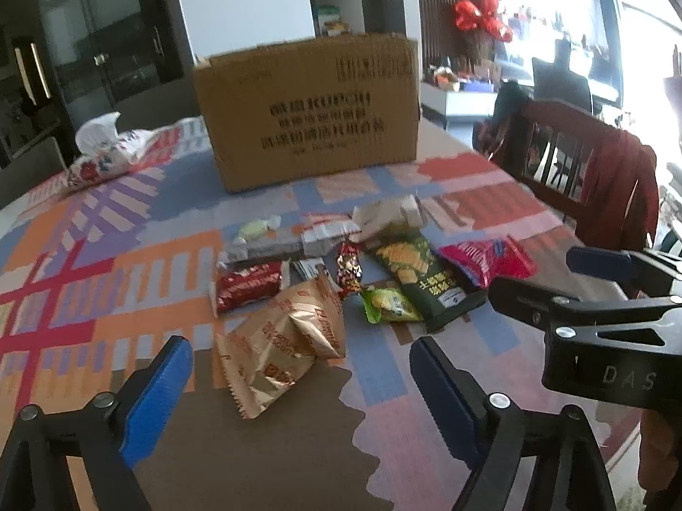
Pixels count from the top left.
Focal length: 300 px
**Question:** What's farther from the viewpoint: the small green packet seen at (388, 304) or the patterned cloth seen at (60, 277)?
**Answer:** the patterned cloth

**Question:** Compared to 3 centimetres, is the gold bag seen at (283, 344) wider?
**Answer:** yes

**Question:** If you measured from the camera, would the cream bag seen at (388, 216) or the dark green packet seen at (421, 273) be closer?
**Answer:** the dark green packet

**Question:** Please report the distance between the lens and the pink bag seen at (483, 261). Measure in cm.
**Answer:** 17.6 centimetres

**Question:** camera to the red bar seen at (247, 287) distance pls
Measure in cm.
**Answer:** 20.8 centimetres

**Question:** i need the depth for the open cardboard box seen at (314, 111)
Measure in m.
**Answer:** 0.277 metres

